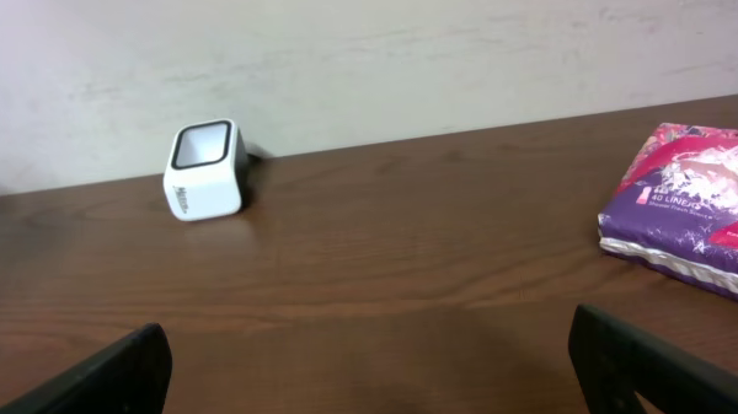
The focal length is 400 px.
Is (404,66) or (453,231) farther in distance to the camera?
(404,66)

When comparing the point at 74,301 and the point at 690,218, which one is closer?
the point at 690,218

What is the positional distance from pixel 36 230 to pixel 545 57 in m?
0.74

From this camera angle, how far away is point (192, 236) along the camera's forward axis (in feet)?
1.52

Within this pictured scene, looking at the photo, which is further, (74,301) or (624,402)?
(74,301)

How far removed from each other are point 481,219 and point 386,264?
11.4 centimetres

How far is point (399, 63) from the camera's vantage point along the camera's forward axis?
55.9cm

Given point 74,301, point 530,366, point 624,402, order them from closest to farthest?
point 624,402 < point 530,366 < point 74,301

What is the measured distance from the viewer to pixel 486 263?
13.99 inches

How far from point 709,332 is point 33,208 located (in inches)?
32.28

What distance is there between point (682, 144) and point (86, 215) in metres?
0.69

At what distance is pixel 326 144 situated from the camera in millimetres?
622

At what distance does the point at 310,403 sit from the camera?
26.3cm

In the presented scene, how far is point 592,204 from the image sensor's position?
409 mm

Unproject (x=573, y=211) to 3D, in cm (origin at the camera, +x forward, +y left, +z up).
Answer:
(40.2, -20.4, -0.5)

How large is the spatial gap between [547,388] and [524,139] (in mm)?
385

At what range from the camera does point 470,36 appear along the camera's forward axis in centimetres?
54.2

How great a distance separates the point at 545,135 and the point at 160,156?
0.59 metres

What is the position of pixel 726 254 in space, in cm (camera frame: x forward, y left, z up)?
(26.6, -23.4, -3.1)

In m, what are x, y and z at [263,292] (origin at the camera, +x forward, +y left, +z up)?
(0.363, 0.096, -0.079)

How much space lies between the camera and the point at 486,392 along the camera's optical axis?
0.832 ft

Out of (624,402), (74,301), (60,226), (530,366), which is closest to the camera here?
(624,402)

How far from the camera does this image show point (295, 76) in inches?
22.36
